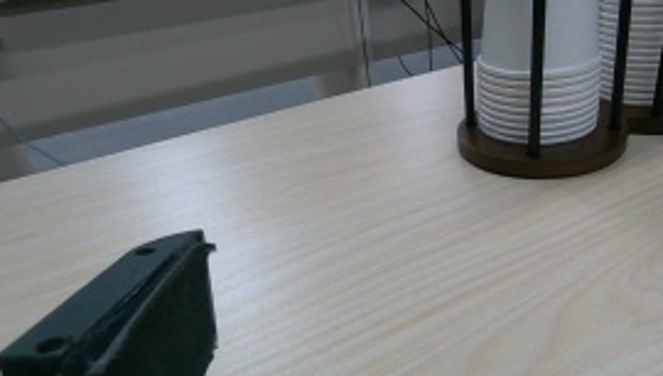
Query: Depth reading at the spot at pixel (x=482, y=153) in centimetres?
Result: The camera is 31.0 cm from the spot at pixel (x=482, y=153).
Query: please estimate depth for the spot at pixel (x=359, y=360)
Measure in centimetres.
Result: The depth is 19.4 cm.
Query: Next: the spot at pixel (x=570, y=337) or the spot at pixel (x=317, y=190), which is closer to the camera?
Result: the spot at pixel (x=570, y=337)
